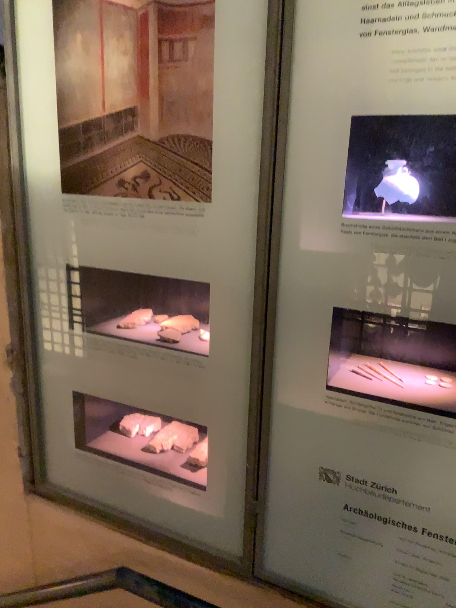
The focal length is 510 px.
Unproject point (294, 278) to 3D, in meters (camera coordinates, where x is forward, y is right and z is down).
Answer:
(0.88, 0.12, -0.03)

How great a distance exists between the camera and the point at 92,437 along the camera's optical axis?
1.27 m

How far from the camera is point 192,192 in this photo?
94cm

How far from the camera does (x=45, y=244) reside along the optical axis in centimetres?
114

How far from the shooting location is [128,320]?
1254 millimetres

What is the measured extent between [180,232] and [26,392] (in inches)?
23.6

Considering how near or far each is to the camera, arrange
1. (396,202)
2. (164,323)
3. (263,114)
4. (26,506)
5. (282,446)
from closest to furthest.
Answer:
(263,114)
(396,202)
(282,446)
(164,323)
(26,506)

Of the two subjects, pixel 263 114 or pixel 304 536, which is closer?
pixel 263 114

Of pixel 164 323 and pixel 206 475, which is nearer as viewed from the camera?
pixel 206 475

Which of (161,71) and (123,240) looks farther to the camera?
(123,240)

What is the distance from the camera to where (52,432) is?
4.14ft

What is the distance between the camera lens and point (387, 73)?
745 millimetres

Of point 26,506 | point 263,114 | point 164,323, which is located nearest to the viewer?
point 263,114

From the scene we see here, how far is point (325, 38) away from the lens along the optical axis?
77cm

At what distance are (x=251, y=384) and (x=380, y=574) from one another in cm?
41

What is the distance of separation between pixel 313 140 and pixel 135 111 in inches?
14.2

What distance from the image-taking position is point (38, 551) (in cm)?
133

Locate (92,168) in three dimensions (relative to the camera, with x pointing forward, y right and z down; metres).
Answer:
(1.03, -0.27, -0.26)

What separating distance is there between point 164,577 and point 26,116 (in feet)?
3.50

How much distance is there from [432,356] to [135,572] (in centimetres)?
83

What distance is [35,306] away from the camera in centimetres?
119

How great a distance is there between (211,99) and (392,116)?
0.31 metres

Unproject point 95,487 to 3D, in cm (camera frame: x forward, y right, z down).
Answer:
(123, -32, 46)
